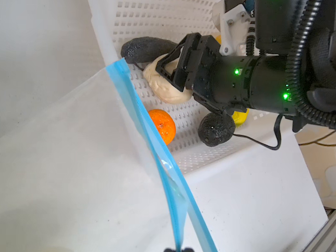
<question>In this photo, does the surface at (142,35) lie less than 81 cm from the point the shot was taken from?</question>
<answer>yes</answer>
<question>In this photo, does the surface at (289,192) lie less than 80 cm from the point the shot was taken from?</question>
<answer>yes</answer>
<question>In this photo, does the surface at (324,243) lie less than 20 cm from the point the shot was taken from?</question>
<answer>no</answer>
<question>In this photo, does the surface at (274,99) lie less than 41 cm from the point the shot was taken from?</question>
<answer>yes</answer>
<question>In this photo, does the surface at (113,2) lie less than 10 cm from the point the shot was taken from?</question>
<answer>no</answer>
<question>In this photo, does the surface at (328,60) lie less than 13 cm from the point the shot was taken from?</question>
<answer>no</answer>
